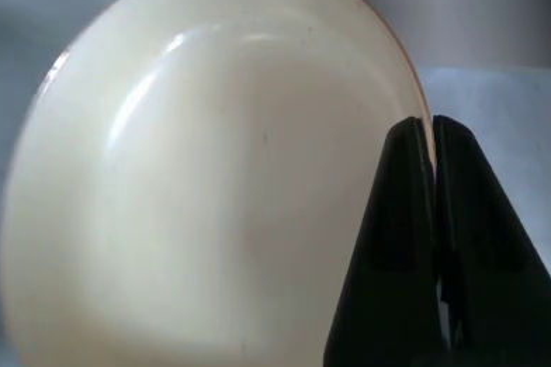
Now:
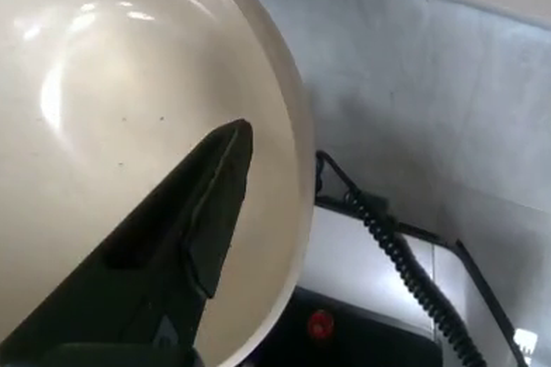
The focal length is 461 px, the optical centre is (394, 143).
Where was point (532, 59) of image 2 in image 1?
[457, 95]
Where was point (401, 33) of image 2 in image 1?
hidden
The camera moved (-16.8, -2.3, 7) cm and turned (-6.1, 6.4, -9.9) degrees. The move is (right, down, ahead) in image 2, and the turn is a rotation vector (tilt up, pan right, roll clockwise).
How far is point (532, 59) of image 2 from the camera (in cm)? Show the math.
In image 1: (457, 95)
Lens distortion: small
With the camera's turn undone = (457, 95) rotated by (6.1, -6.4, 9.9) degrees = (417, 53)
Shift in x = 417 − 532 = -115 px
Pixels from centre = 417 − 394 = 23 px
Depth = (focal length × move right − pixels from centre × move ahead) / shift = (461 × (-16.8) − 23 × 7) / (-115) = (-7744.8 − 161) / (-115) = -7905.8 / (-115) = 68.7 cm
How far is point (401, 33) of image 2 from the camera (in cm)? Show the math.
In image 1: hidden, so can't triangulate
Estimated depth ≈ 70.7 cm
